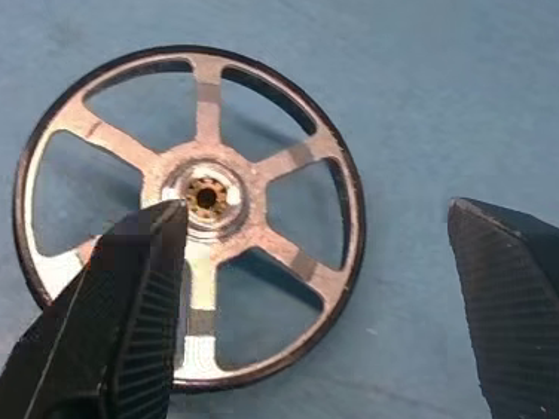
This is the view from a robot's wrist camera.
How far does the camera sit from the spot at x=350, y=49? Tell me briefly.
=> Looking through the camera, the spot at x=350, y=49 is about 228mm away.
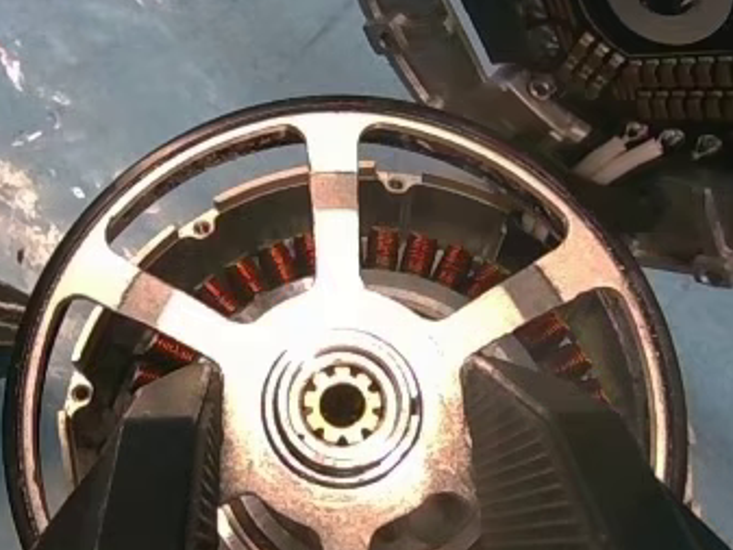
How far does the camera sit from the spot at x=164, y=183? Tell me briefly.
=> Looking through the camera, the spot at x=164, y=183 is about 106mm away.
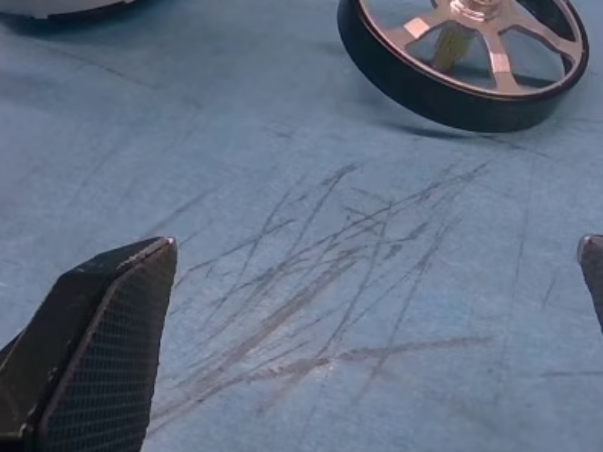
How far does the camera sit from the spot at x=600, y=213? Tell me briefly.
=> Looking through the camera, the spot at x=600, y=213 is about 172mm away.
